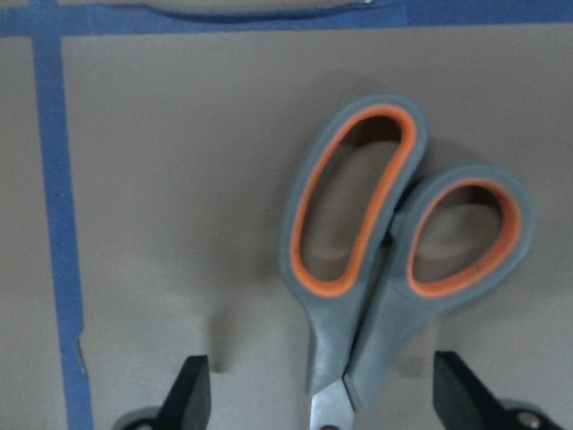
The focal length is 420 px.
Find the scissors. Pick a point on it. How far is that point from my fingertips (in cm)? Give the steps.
Where the fingertips would meet: at (319, 366), depth ~ 16.0 cm
Scissors: at (359, 335), depth ~ 14.5 cm
Forward = object depth - fingertip depth = 14.5 - 16.0 = -1.5 cm
Right of the fingertips ~ 1.3 cm
Down from the fingertips ~ -1.6 cm
Total distance = sqrt(forward**2 + right**2 + down**2) = sqrt((-1.5)**2 + 1.3**2 + (-1.6)**2) = 2.5 cm
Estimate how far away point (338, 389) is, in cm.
14.6
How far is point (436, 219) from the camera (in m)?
0.145
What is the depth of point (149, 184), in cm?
14.5
